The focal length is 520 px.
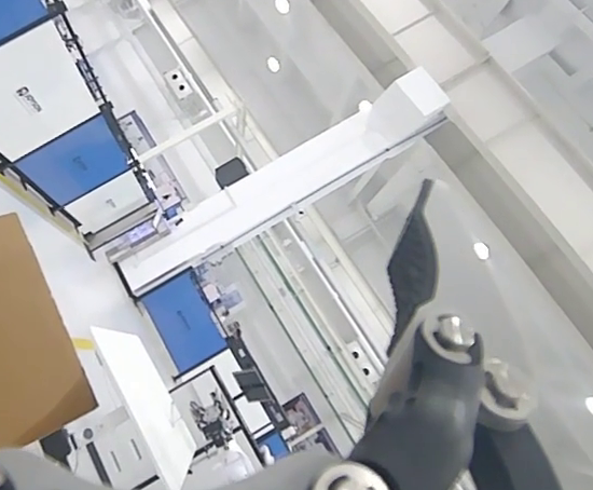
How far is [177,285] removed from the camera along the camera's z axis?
6.78 meters

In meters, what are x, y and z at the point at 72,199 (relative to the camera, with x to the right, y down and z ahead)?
(-2.248, -0.430, 4.979)

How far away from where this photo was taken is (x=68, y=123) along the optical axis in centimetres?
395.7

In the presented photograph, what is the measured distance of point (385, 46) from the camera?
586.7cm

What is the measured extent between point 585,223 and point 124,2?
246.83 inches

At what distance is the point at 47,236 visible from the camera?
443.0 cm

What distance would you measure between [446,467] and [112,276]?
663.8 centimetres

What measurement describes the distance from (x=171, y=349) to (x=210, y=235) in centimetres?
153.3

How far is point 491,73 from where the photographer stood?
5.58 metres

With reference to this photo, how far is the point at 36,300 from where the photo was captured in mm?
498

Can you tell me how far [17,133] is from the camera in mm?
3622

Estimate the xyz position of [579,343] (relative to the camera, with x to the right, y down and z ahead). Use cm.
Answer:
(286.6, 98.7, 630.7)

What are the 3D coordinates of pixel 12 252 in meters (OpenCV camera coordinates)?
(-0.294, 0.014, 0.501)

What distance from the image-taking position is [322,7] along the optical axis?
595.3 centimetres

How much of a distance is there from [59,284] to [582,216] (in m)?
4.82

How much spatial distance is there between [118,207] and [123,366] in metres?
4.27

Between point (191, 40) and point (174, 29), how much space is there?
318mm

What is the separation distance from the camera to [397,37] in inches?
215.47
